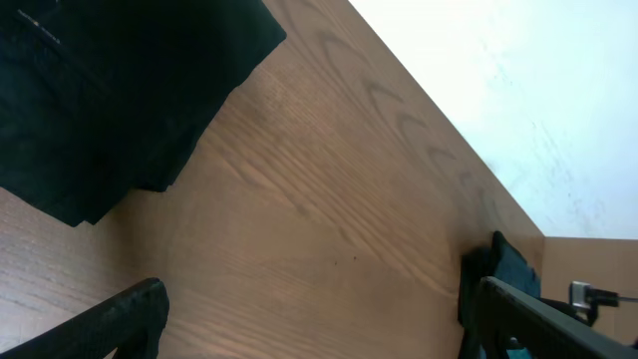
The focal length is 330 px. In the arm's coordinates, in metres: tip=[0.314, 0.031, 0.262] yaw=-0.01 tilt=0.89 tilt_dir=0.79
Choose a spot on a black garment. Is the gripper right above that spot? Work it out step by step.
Black garment: pixel (123, 69)
Spot straight below the gripper: (128, 244)
Gap right in the image ≈ -0.029 m
Gap up in the image ≈ 0.135 m
Image right, in the arm's axes = (cos(yaw), sin(yaw)) = (cos(-0.01), sin(-0.01)) = (1.000, -0.010)
Image up, in the arm's axes = (-sin(yaw), cos(yaw)) = (0.010, 1.000)
Move = gap right × image right + gap up × image up = -0.029 × (1.000, -0.010) + 0.135 × (0.010, 1.000) = (-0.028, 0.135) m
New position = tip + move = (0.314, 0.031) + (-0.028, 0.135) = (0.286, 0.166) m
Distance to move = √((-0.028)² + 0.135²) = 0.138 m
Lined up (within 0.02 m)? 0.138 ≥ 0.02, so no
